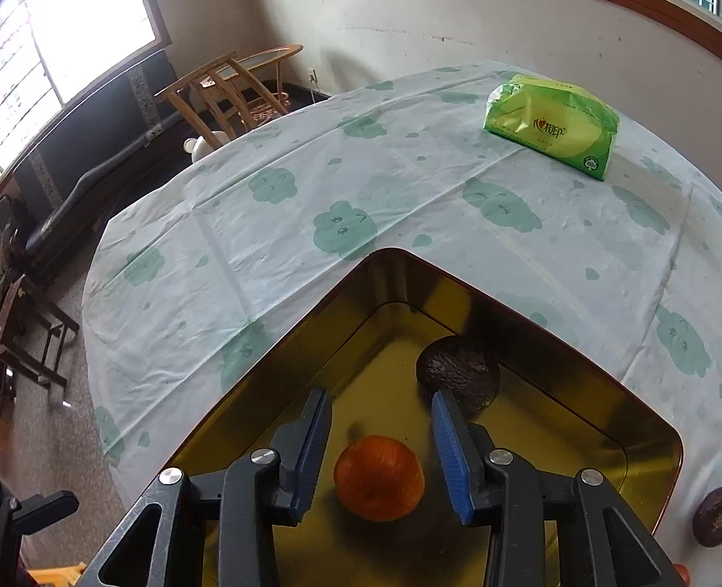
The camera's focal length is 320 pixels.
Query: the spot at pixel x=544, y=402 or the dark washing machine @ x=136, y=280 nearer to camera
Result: dark washing machine not found
Query: Of the gold tin @ x=634, y=408 and the spot at pixel x=190, y=135, which one is farther from the camera?
Result: spot at pixel x=190, y=135
Query: The orange @ x=379, y=477 from the spot at pixel x=186, y=164, distance, in mm? Number only.
Result: 2148
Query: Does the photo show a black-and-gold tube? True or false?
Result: false
Query: Any idea how far the spot at pixel x=375, y=133 is from the spot at pixel x=351, y=426, in mm? Number only.
Result: 285
